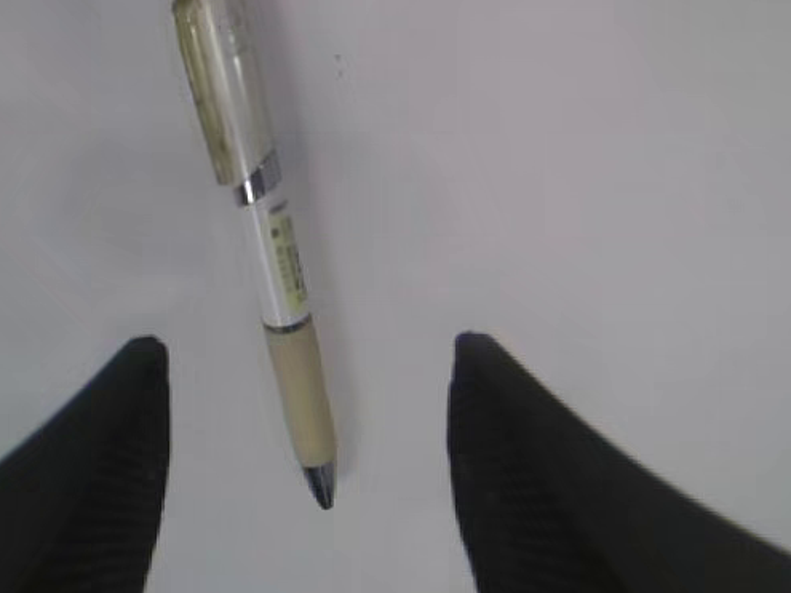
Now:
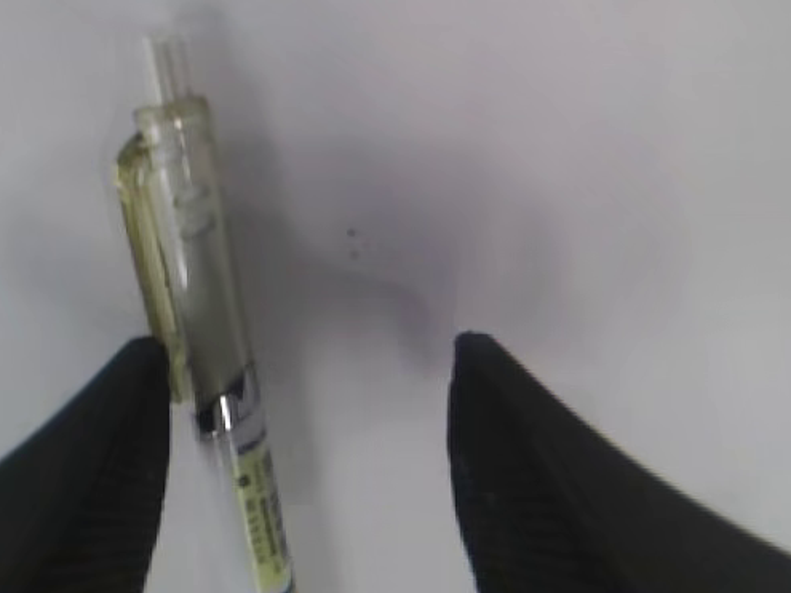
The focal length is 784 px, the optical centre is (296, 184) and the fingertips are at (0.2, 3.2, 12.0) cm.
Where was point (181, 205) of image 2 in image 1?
[221, 32]
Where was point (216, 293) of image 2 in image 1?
[248, 98]
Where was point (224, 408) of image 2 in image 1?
[256, 179]
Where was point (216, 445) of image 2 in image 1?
[253, 208]
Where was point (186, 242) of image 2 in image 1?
[226, 59]
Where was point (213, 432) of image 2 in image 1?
[251, 202]
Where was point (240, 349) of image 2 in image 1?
[266, 140]
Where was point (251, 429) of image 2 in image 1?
[277, 196]
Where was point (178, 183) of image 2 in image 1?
[218, 15]
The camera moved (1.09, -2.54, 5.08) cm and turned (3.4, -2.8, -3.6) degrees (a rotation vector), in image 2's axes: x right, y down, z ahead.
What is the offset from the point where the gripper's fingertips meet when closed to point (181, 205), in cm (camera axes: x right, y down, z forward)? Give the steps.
Same point in image 1: (221, 32)
Lens distortion: small
With the camera's turn undone = (221, 32) rotated by (-3.4, 2.8, 3.6) degrees = (268, 77)
Shift in y = 77 - 205 = -128 px
Pixels from centre = 77 - 184 = -107 px
Depth = (focal length * move down - pixels from centre * move ahead) / shift = (784 * (-2.54) - (-107) * 5.08) / (-128) = (-1991.36 - (-543.56)) / (-128) = -1447.8 / (-128) = 11.3 cm
Right of the camera = (x - centre x) * depth / focal length = (181 - 296) * 11.3 / 784 = -1.7 cm
Down from the camera = (y - centre y) * depth / focal length = (205 - 184) * 11.3 / 784 = 0.3 cm
Offset = (right, down, depth) - fingertips = (-1.7, 0.3, 11.3) - (0.2, 3.2, 12.0) = (-1.9, -2.9, -0.7) cm
Would closing now pinch that exact spot? no
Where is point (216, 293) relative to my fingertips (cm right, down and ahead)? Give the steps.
Same point in image 1: (248, 98)
Lens distortion: small
With the camera's turn undone = (248, 98) rotated by (-3.4, 2.8, 3.6) degrees = (290, 143)
Shift in y = 143 - 293 = -150 px
Pixels from centre = 143 - 184 = -41 px
Depth = (focal length * move down - pixels from centre * move ahead) / shift = (784 * (-2.54) - (-41) * 5.08) / (-150) = (-1991.36 - (-208.28)) / (-150) = -1783.08 / (-150) = 11.9 cm
Right of the camera = (x - centre x) * depth / focal length = (216 - 296) * 11.9 / 784 = -1.2 cm
Down from the camera = (y - centre y) * depth / focal length = (293 - 184) * 11.9 / 784 = 1.7 cm
Offset = (right, down, depth) - fingertips = (-1.2, 1.7, 11.9) - (0.2, 3.2, 12.0) = (-1.4, -1.5, -0.1) cm
Would closing now pinch that exact spot? maybe
